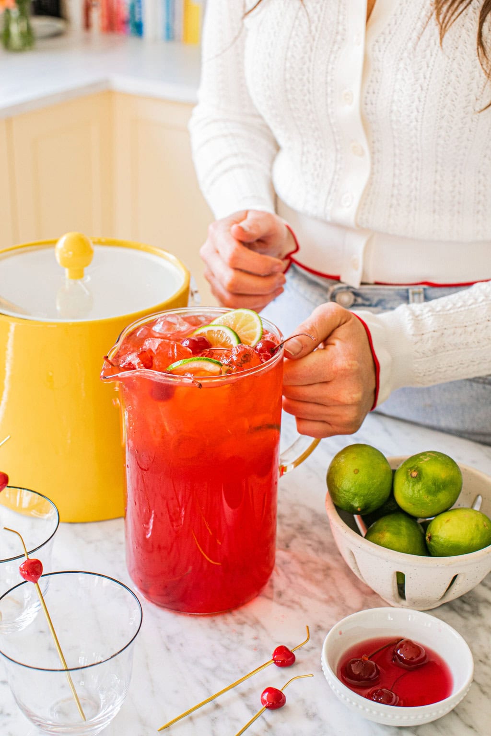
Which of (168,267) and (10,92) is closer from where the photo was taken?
(168,267)

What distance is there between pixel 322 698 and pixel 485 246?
670 millimetres

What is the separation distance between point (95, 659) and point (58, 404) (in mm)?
239

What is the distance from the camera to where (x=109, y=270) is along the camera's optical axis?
2.81ft

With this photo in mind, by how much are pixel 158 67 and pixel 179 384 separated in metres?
2.04

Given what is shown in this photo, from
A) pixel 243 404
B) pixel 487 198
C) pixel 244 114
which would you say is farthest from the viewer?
pixel 244 114

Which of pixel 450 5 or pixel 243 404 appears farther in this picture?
pixel 450 5

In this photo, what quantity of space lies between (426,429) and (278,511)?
270mm

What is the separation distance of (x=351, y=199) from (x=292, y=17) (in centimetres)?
25

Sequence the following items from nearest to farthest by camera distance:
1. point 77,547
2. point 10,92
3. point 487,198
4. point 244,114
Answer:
point 77,547, point 487,198, point 244,114, point 10,92

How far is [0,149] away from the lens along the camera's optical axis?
201cm

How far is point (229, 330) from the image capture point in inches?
26.2

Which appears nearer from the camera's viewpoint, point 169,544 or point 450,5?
point 169,544

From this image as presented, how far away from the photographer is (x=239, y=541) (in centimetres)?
67

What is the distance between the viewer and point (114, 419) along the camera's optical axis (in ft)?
2.48

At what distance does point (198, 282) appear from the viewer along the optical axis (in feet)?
8.19

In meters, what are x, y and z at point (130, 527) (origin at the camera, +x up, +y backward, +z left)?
(-0.14, -0.70, 0.10)

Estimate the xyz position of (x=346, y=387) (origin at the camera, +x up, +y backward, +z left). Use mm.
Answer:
(-20, -777, -101)

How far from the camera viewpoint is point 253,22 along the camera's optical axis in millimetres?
1079

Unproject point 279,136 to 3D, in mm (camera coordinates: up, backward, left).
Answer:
(342, -1145, -50)

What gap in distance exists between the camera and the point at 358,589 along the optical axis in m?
0.73

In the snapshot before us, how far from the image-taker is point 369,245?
3.61 ft

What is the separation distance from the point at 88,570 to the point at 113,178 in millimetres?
1945
